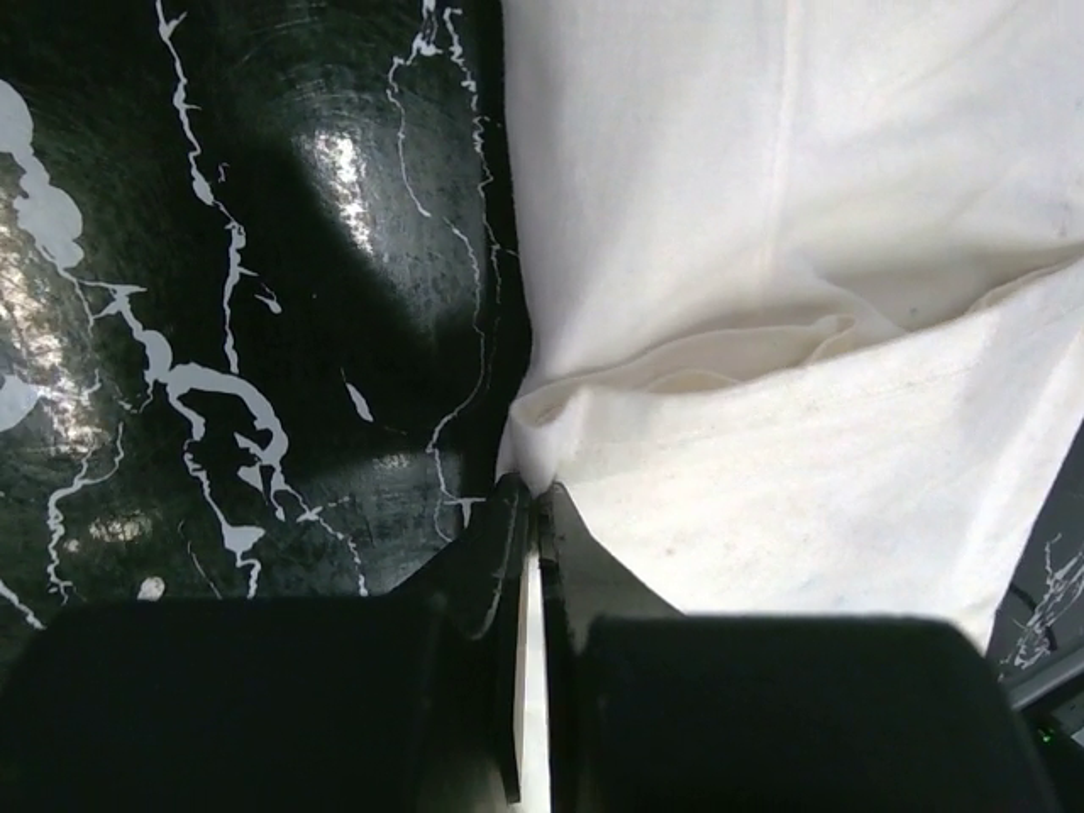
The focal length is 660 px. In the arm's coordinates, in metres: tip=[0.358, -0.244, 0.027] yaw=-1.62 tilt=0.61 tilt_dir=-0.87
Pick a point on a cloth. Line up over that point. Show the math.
Cloth: pixel (800, 215)
Spot straight below the gripper: (501, 458)
Gap right in the picture ~ 0.076 m
Gap up in the picture ~ 0.056 m
Picture right, in the arm's axes = (cos(yaw), sin(yaw)) = (cos(-1.62), sin(-1.62)) = (-0.049, -0.999)
Picture up, in the arm's axes = (-sin(yaw), cos(yaw)) = (0.999, -0.049)
Move = gap right * picture right + gap up * picture up = 0.076 * (-0.049, -0.999) + 0.056 * (0.999, -0.049) = (0.052, -0.079) m
Target = tip + move = (0.358, -0.244) + (0.052, -0.079) = (0.410, -0.323) m
Distance to move = sqrt(0.052**2 + (-0.079)**2) = 0.095 m
Lined up before the move (within 0.02 m)? 0.095 >= 0.02, so no
